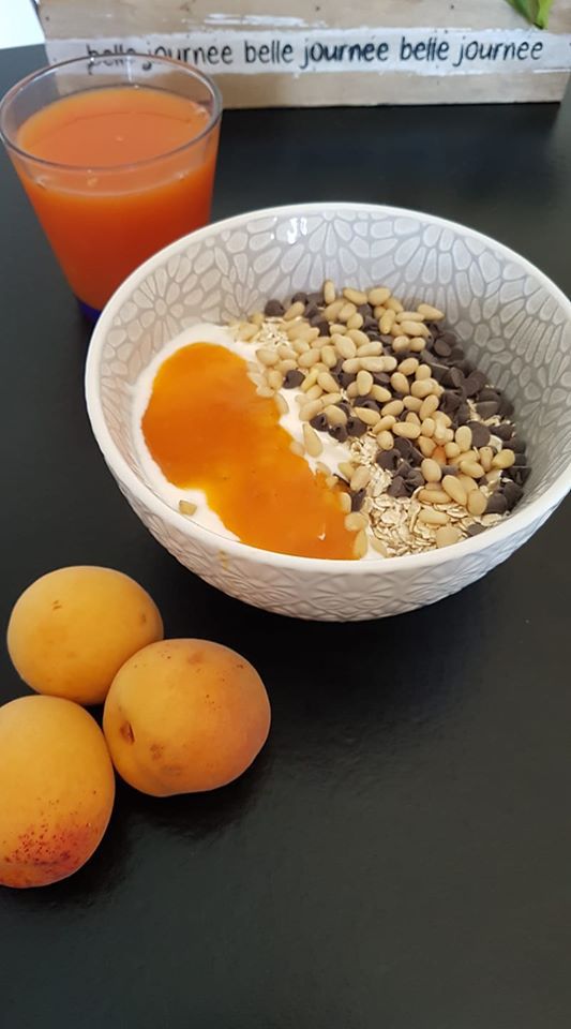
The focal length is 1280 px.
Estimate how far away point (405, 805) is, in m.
0.375
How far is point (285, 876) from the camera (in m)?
0.363
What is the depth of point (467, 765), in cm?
38.3
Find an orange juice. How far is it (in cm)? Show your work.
Location: (116, 178)
Edge pixels: (62, 266), (171, 92)
Size in the image = sqrt((171 - 62)**2 + (266 - 92)**2) = 205 px
True size ~ 7.8 cm
Distance from the camera = focal length * true size / size in the image = 1280 * 7.8 / 205 = 48.7 cm
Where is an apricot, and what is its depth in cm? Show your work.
Location: (184, 717)
Edge pixels: (109, 749), (261, 685)
Size in the image = sqrt((261 - 109)**2 + (749 - 685)**2) = 165 px
True size ~ 4.6 cm
Distance from the camera = focal length * true size / size in the image = 1280 * 4.6 / 165 = 35.7 cm
